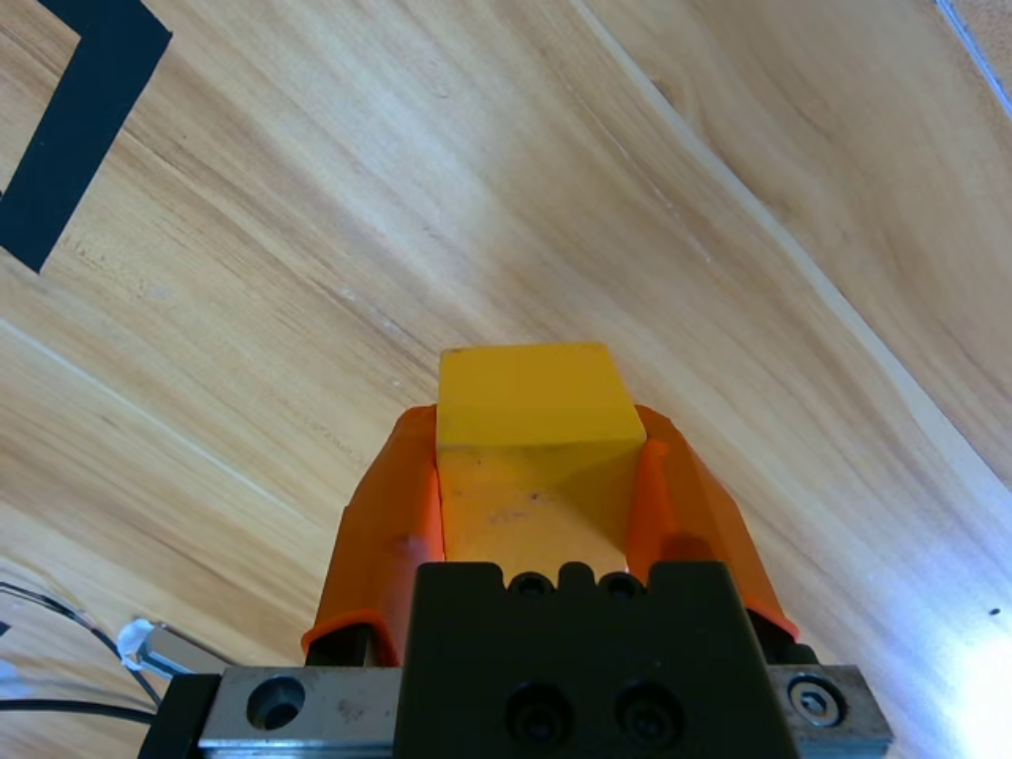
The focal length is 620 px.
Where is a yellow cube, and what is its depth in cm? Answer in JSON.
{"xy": [539, 430], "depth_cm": 12.7}
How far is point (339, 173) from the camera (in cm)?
19.8
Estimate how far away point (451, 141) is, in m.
0.192
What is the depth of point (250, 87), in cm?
18.6
